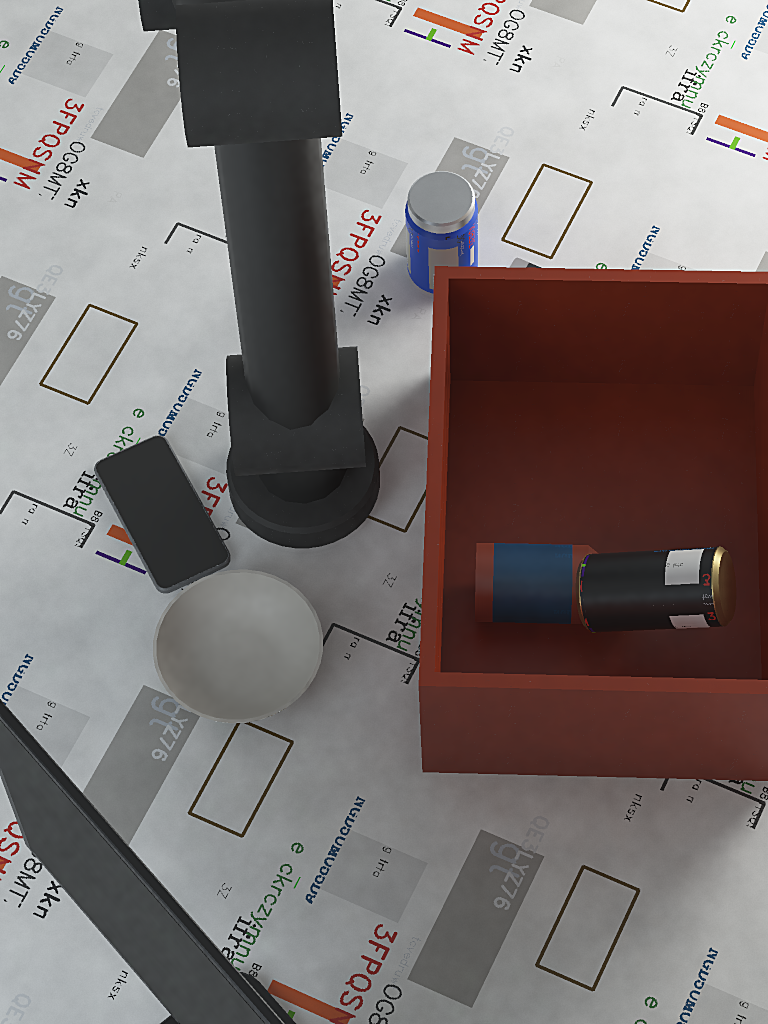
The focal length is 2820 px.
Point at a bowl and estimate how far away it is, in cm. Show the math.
Pixel: (238, 646)
Opposite edges: (153, 646), (322, 646)
Size in pixels = 322 - 153 = 169 px
Actual size ≈ 14.5 cm
Depth = focal length * actual size / size in pixels = 2820 * 14.5 / 169 = 242.0 cm
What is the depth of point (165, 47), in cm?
276.9
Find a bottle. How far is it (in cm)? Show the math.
Pixel: (527, 582)
Opposite edges: (475, 582), (575, 584)
Size in pixels = sqrt((575 - 475)^2 + (584 - 582)^2) = 100 px
Actual size ≈ 8.5 cm
Depth = focal length * actual size / size in pixels = 2820 * 8.5 / 100 = 239.7 cm
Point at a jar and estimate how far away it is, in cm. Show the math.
Pixel: (440, 226)
Opposite edges: (406, 232), (477, 232)
Size in pixels = 477 - 406 = 71 px
Actual size ≈ 6.4 cm
Depth = focal length * actual size / size in pixels = 2820 * 6.4 / 71 = 254.2 cm
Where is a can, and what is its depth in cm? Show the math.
Pixel: (656, 589)
Opposite edges: (576, 593), (735, 585)
Size in pixels = sqrt((735 - 576)^2 + (593 - 585)^2) = 159 px
Actual size ≈ 13.3 cm
Depth = focal length * actual size / size in pixels = 2820 * 13.3 / 159 = 235.9 cm
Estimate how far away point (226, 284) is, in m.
2.632
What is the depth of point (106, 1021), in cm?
228.8
